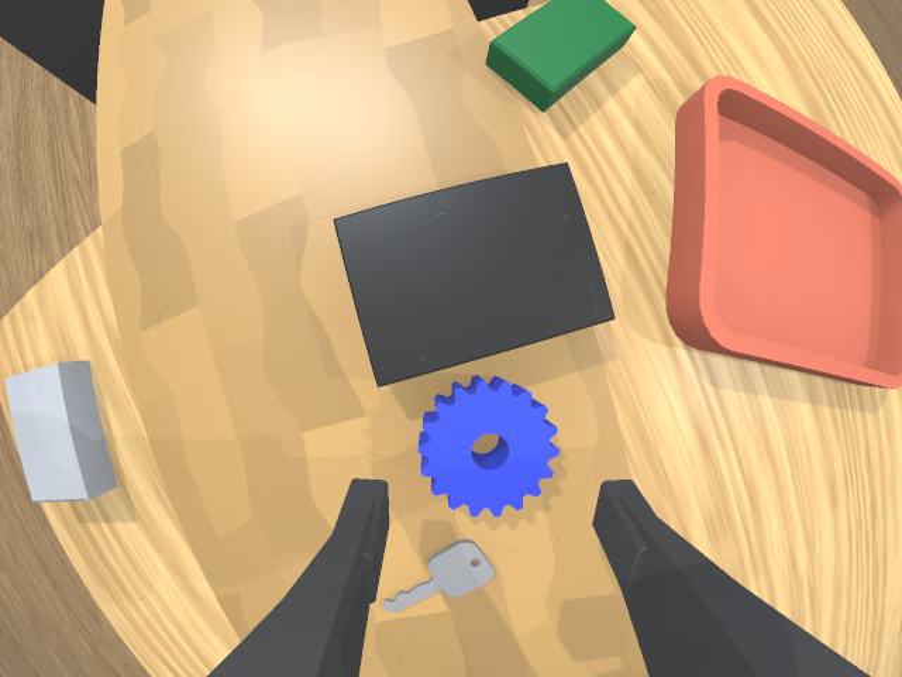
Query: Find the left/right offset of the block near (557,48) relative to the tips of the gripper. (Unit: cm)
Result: 3.1cm right
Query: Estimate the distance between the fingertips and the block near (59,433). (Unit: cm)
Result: 18.4cm
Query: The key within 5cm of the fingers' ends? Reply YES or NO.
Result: NO
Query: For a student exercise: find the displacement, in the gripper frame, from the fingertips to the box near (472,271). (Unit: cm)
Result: 0.6cm left, 6.6cm up and 3.8cm forward
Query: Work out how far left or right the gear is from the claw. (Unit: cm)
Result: 0.3cm right
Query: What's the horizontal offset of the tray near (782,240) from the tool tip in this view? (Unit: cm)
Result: 15.4cm right
